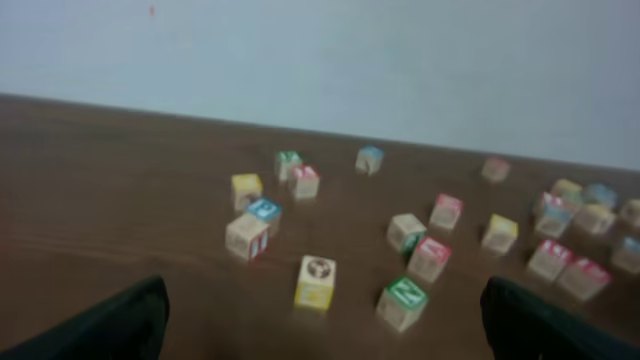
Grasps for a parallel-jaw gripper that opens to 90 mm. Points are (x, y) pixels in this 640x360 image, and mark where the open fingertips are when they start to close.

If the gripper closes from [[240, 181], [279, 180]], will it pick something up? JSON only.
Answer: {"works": false, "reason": "misses"}

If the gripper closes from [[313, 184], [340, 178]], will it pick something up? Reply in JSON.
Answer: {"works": false, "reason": "misses"}

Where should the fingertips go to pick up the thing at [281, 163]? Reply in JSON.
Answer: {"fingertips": [[274, 189], [324, 183]]}

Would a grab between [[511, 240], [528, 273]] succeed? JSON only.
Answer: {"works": false, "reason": "finger_hits_object"}

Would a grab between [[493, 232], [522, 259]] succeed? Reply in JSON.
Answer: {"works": false, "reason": "finger_hits_object"}

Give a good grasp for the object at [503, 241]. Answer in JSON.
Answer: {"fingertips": [[474, 231], [517, 247]]}

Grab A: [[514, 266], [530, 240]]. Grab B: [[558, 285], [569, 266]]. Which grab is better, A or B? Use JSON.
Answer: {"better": "B", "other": "slips"}

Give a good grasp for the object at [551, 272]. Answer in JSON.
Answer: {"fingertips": [[526, 251], [605, 299]]}

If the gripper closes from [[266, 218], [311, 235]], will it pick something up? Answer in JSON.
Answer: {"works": false, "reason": "finger_hits_object"}

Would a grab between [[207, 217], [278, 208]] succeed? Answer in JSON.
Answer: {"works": false, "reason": "slips"}

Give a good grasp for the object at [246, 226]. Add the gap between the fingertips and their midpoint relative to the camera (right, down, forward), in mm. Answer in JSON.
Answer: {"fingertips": [[214, 244], [291, 232]], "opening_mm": 80, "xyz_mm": [-69, 60, 335]}

